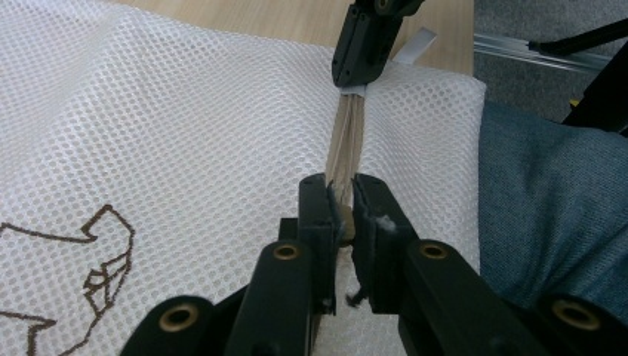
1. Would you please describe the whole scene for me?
A white mesh fabric item with a brown line drawing on it lies on a light wood-look surface. Black gripper fingers reach in from the bottom, and another black gripper part at the top meets a beige strip running between them. On the right are blue denim fabric and a grey floor.
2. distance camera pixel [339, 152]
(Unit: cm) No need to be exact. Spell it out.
Sixteen centimetres.
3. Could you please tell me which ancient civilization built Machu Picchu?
The Inca
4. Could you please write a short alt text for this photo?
Black robot grippers work at the edge of a white mesh fabric item on a table.
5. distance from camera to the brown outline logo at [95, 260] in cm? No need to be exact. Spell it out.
Fourteen centimetres.
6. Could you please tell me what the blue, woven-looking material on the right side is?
Denim, likely someone's jeans
